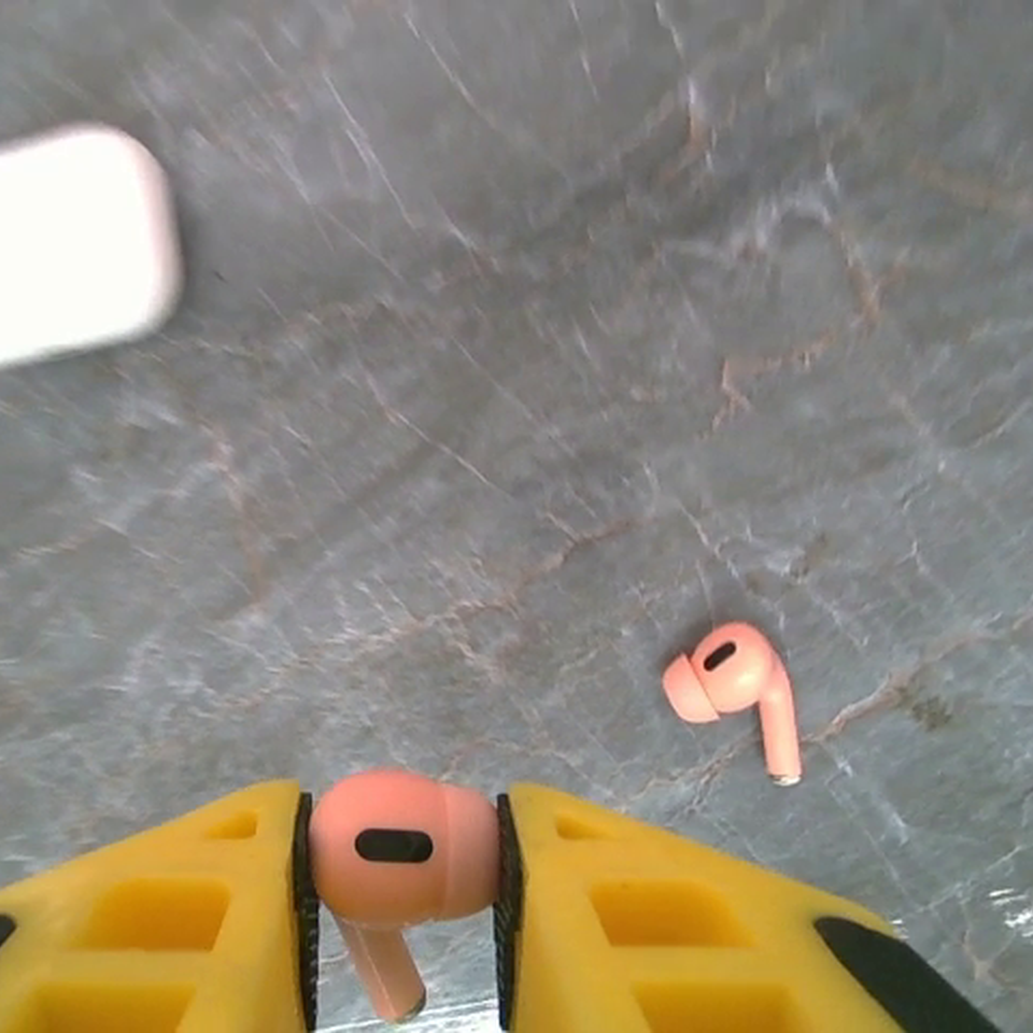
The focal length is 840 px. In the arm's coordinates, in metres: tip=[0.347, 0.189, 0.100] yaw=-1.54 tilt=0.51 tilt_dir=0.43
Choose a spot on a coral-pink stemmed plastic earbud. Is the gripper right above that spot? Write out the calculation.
Coral-pink stemmed plastic earbud: at (405, 844)
Going straight down, the gripper lands at: (414, 825)
Error right in the picture ≈ 0.002 m
Error up in the picture ≈ 0.003 m
Picture right, in the arm's axes = (cos(yaw), sin(yaw)) = (cos(-1.54), sin(-1.54)) = (0.031, -1.000)
Picture up, in the arm's axes = (-sin(yaw), cos(yaw)) = (1.000, 0.031)
Move = error right × picture right + error up × picture up = 0.002 × (0.031, -1.000) + 0.003 × (1.000, 0.031) = (0.003, -0.002) m
New position = tip + move = (0.347, 0.189) + (0.003, -0.002) = (0.350, 0.187) m
Length of the move = √(0.003² + (-0.002)²) = 0.004 m
Lined up (within 0.02 m)? 0.004 < 0.02, so yes
